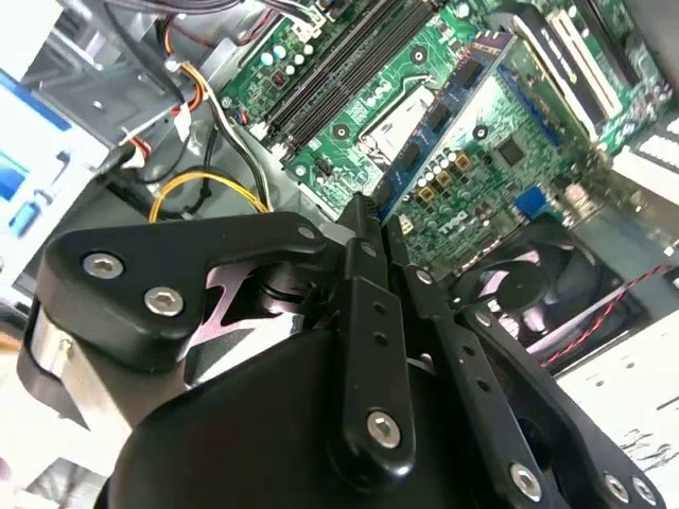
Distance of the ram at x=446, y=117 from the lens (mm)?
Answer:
156 millimetres
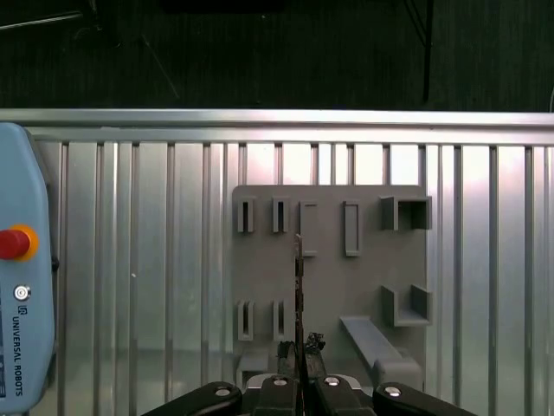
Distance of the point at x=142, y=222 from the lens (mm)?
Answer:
376 millimetres
